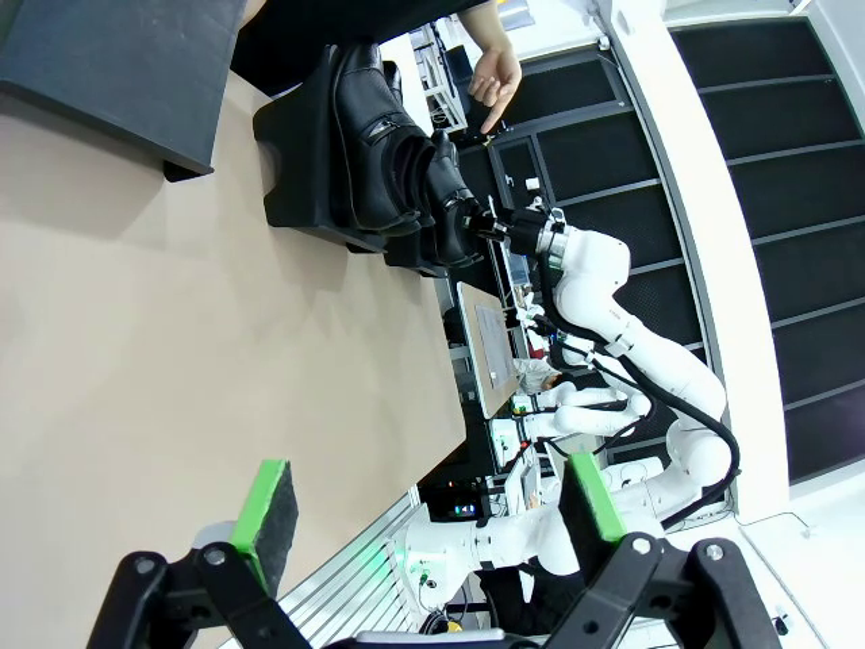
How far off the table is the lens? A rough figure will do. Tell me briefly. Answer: The lens's height over the table is 301 mm.
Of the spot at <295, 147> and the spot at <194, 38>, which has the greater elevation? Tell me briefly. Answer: Of the spot at <295, 147> and the spot at <194, 38>, the spot at <194, 38> is higher.
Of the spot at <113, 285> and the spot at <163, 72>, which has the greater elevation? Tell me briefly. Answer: The one that's higher is the spot at <163, 72>.
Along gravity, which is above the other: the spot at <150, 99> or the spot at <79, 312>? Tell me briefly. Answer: The one that's higher is the spot at <150, 99>.
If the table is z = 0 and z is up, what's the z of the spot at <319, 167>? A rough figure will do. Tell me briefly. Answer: Relative to the table, the height of the spot at <319, 167> is 82 mm.
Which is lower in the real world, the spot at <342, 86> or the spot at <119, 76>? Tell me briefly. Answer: Of the spot at <342, 86> and the spot at <119, 76>, the spot at <119, 76> is lower.
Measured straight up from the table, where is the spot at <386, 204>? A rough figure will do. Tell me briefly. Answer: The spot at <386, 204> is 136 mm above the table.
